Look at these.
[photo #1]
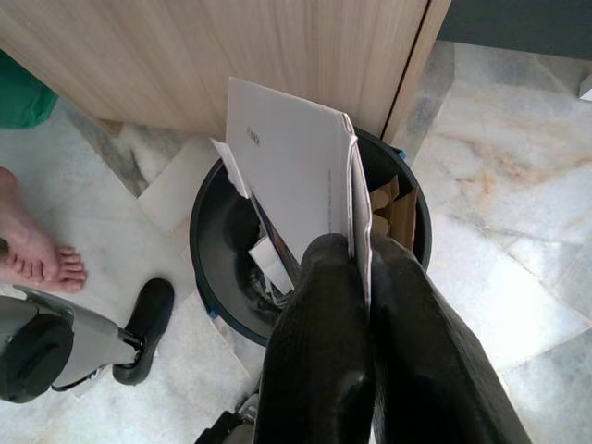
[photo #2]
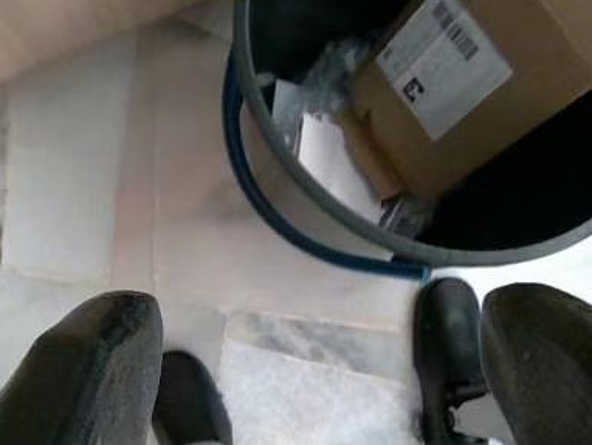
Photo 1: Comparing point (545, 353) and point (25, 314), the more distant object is point (545, 353).
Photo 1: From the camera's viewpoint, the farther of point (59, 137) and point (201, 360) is point (59, 137).
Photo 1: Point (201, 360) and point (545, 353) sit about 61.9 centimetres from each other.
